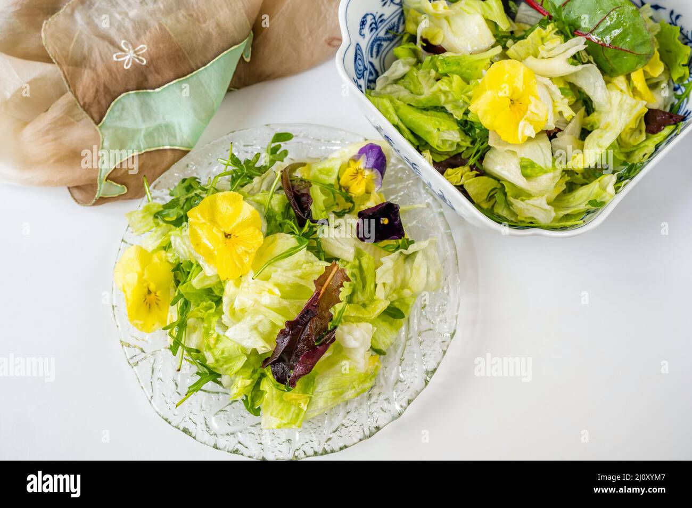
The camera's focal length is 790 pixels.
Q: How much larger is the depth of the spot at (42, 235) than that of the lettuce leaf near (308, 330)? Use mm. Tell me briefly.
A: It's 121 mm deeper.
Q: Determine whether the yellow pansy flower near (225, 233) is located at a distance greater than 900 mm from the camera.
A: no
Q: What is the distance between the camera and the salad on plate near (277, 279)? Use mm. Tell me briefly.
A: 452 mm from the camera.
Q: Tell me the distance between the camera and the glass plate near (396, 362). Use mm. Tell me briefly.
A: It's roughly 506 mm from the lens.
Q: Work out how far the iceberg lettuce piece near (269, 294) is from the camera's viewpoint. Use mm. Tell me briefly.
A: That's 446 mm.
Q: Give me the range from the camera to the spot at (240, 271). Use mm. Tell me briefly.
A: 442 mm, roughly.
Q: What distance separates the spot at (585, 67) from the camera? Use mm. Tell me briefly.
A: It's about 456 mm away.
